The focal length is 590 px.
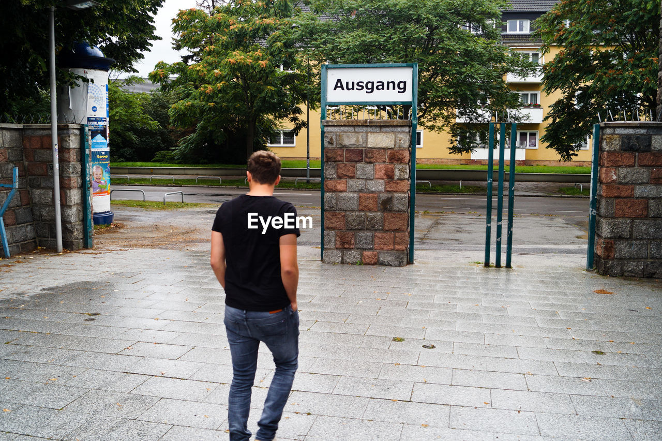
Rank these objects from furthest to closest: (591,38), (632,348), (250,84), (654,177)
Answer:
(250,84) → (591,38) → (654,177) → (632,348)

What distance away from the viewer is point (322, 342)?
17.6 feet

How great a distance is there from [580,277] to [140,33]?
16440 mm

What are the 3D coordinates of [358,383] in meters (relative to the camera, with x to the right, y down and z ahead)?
(0.21, 1.23, 4.41)

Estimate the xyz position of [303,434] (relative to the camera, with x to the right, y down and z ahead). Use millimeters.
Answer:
(-170, 1315, 3598)

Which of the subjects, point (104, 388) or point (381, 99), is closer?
point (104, 388)

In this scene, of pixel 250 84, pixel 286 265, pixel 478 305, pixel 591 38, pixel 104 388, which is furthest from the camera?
pixel 250 84

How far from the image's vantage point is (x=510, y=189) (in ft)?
29.2

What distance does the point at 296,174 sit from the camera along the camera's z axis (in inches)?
1388

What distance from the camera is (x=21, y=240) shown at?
991 cm

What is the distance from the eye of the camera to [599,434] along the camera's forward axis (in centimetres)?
359

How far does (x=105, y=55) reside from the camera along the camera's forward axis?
60.7ft

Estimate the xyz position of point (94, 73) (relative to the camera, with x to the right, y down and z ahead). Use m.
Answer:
(-5.32, -3.31, 13.18)

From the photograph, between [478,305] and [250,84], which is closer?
[478,305]

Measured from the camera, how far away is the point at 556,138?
27.6 metres

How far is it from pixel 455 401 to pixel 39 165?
8.61m

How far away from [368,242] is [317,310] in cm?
303

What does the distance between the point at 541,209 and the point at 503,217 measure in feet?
13.2

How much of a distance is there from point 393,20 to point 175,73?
1303cm

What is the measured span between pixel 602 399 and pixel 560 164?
43.8 meters

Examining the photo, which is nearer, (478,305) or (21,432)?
(21,432)

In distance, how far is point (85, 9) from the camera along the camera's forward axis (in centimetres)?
1144

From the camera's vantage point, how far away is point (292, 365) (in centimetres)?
336
